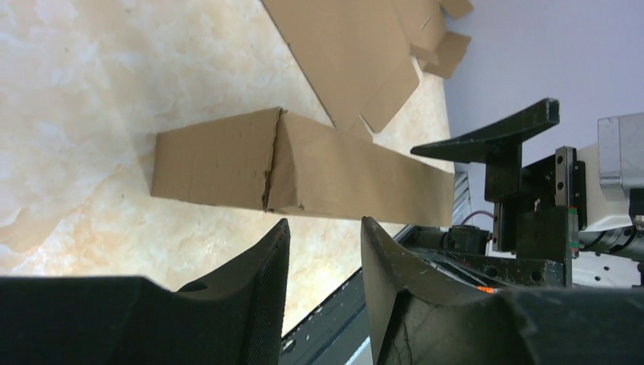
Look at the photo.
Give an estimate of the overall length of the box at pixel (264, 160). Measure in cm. close to 29.9 cm
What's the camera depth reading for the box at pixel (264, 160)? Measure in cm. The depth is 19.1 cm.
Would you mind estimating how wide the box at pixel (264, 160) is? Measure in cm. Around 5.8 cm, I'd say.
